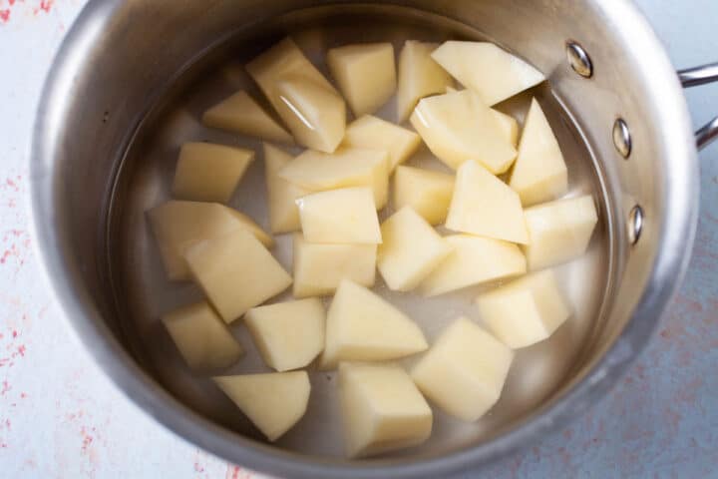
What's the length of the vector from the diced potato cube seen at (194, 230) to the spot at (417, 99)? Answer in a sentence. I'd say 0.091 metres.
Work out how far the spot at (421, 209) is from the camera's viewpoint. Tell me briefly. 0.377 metres from the camera.
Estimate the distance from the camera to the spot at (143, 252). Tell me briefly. Roughly 0.385 metres from the viewpoint.
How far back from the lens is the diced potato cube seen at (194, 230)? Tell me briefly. Depth: 0.372 metres.
